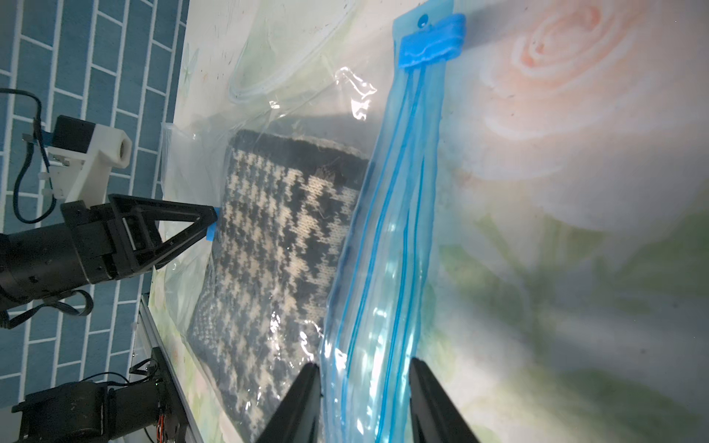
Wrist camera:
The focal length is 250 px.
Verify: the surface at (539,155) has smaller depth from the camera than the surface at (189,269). Yes
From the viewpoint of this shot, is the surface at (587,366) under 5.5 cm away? No
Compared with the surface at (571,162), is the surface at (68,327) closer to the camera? No
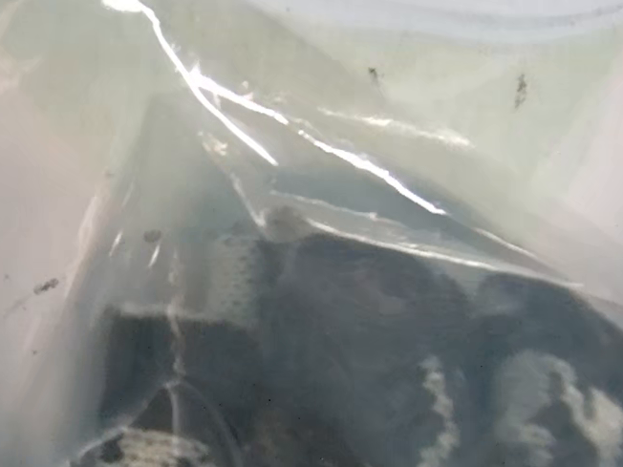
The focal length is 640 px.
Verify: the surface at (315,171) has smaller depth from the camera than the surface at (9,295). No
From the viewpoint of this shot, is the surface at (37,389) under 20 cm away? Yes
